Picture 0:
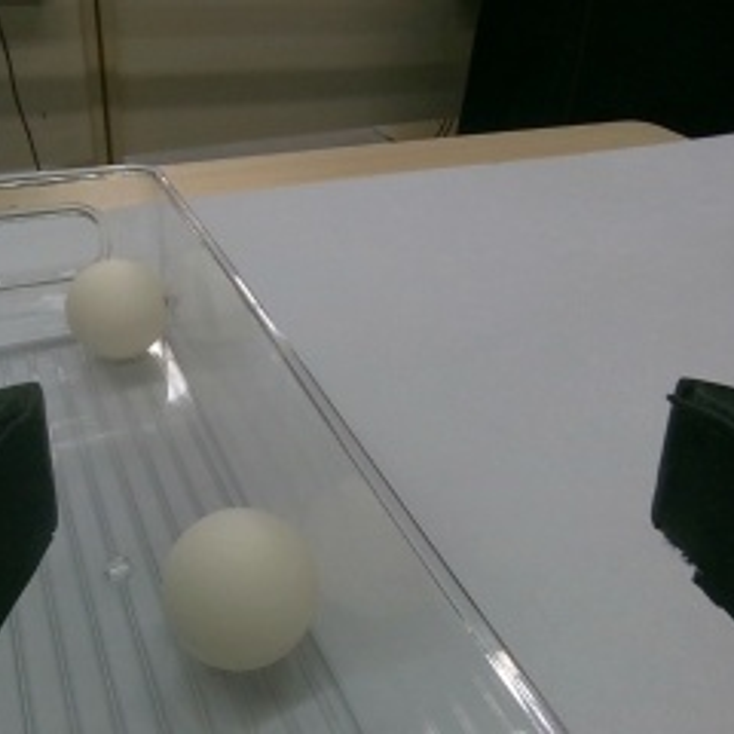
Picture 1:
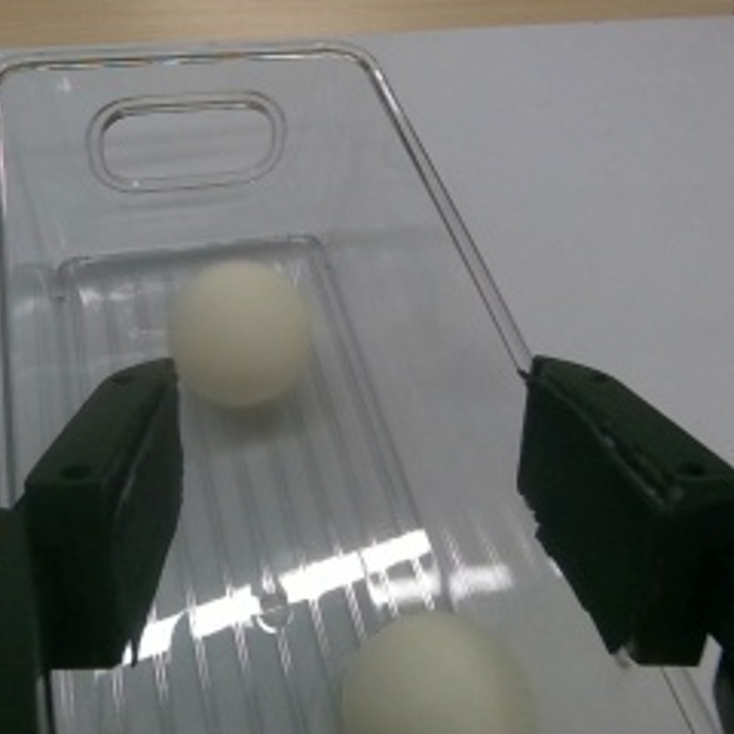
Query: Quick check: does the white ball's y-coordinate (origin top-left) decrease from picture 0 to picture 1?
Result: yes
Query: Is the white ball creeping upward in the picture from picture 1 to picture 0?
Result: no
